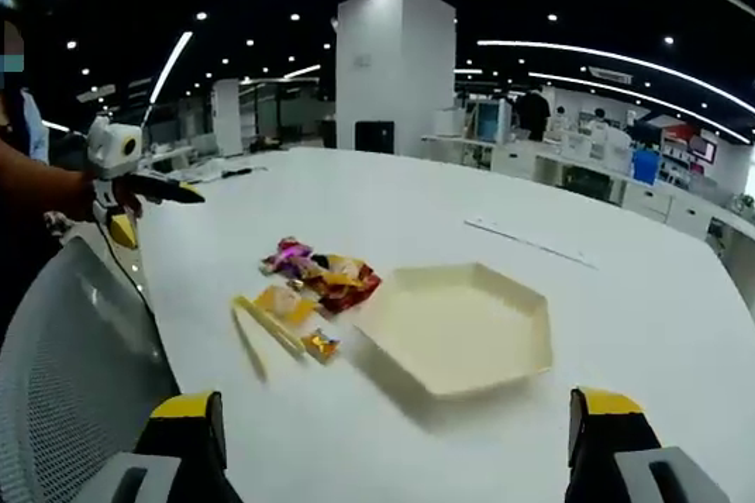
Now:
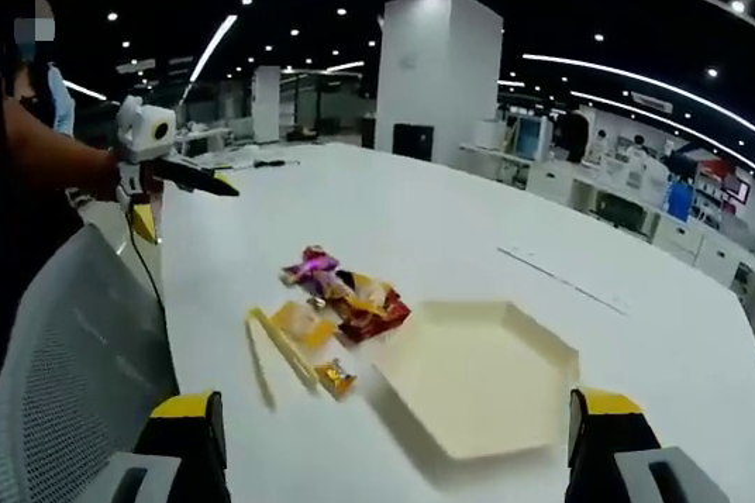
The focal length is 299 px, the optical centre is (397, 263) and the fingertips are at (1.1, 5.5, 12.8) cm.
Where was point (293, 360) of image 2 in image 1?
[279, 335]
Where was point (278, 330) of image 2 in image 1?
[262, 311]
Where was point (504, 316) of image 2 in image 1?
[473, 274]
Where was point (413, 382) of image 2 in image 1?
[393, 337]
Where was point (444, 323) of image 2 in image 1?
[416, 287]
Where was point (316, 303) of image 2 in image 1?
[295, 284]
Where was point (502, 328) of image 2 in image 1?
[472, 286]
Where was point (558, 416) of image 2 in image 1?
[532, 353]
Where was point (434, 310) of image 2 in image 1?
[406, 276]
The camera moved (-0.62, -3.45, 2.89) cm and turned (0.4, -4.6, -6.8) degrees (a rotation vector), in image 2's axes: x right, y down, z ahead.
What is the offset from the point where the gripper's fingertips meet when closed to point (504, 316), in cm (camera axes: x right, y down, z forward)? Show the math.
Same point in image 1: (473, 274)
Lens distortion: too large to triangulate
Depth by eye: about 35.4 cm
Right of the camera: about 13.5 cm
Down from the camera: about 6.7 cm
From the fingertips = (right, down, depth) - fingertips = (13.5, 6.7, 35.4) - (1.1, 5.5, 12.8) = (12.4, 1.2, 22.6) cm
Would closing now pinch that exact spot? no
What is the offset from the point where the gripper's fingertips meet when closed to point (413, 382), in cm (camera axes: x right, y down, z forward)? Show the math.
Same point in image 1: (393, 337)
Lens distortion: too large to triangulate
Depth by eye: about 27.2 cm
Right of the camera: about 1.5 cm
Down from the camera: about 11.5 cm
From the fingertips = (right, down, depth) - fingertips = (1.5, 11.5, 27.2) - (1.1, 5.5, 12.8) = (0.4, 6.0, 14.4) cm
Would closing now pinch that exact spot? no
